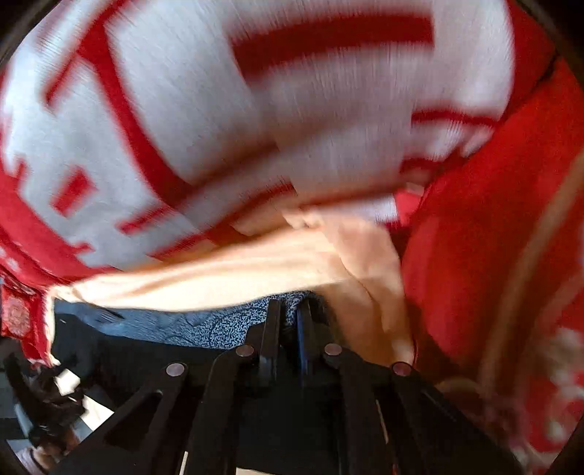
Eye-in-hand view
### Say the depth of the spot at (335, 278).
0.150 m

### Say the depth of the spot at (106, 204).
0.115 m

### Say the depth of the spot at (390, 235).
0.157 m

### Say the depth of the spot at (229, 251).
0.185 m

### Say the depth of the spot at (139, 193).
0.114 m

